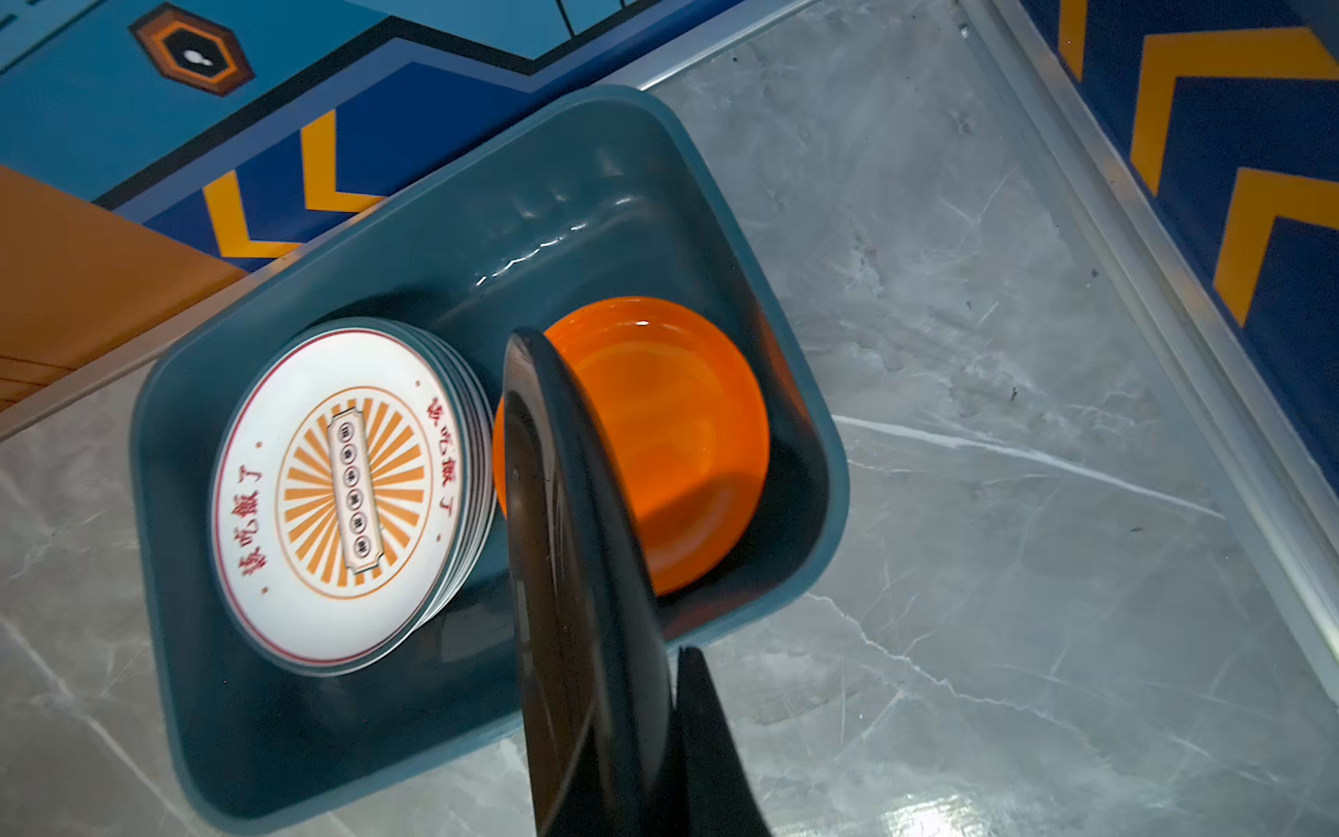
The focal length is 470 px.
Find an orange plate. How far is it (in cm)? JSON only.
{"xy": [662, 373], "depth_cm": 26.2}
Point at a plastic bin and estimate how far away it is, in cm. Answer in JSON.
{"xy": [583, 210], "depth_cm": 28.8}
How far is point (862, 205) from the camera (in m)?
0.271
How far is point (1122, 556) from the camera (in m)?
0.220
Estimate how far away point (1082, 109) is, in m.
0.292
